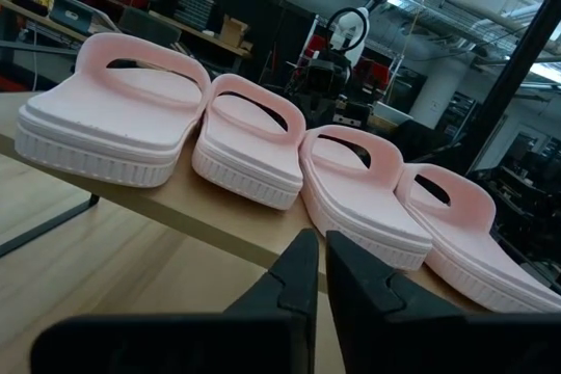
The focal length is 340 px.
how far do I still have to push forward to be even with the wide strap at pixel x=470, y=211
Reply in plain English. The gripper's remaining advance to be level with the wide strap at pixel x=470, y=211 is 0.214 metres.
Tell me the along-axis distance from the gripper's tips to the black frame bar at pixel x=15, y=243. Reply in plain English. For the fingertips to be even with the black frame bar at pixel x=15, y=243, the arm must advance 0.156 metres.
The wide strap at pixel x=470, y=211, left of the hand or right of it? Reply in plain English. Relative to my fingers, the wide strap at pixel x=470, y=211 is on my right.
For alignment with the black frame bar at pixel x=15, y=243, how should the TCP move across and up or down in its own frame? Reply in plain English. The alignment correction needed for the black frame bar at pixel x=15, y=243 in the end effector's frame is 0.248 metres to the left and 0.086 metres down.
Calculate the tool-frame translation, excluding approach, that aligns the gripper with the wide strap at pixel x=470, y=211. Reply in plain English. The alignment correction needed for the wide strap at pixel x=470, y=211 in the gripper's own frame is 0.170 metres to the right and 0.080 metres down.
